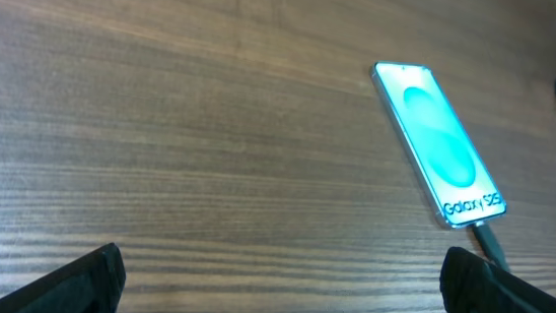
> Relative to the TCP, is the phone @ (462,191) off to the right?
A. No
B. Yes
B.
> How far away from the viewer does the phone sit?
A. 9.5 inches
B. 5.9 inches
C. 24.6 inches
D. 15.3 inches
A.
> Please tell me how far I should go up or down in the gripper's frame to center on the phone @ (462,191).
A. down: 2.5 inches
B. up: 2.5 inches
A.
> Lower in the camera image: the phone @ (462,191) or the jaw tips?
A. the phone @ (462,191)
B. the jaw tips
B.
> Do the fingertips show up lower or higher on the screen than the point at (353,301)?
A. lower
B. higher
B.
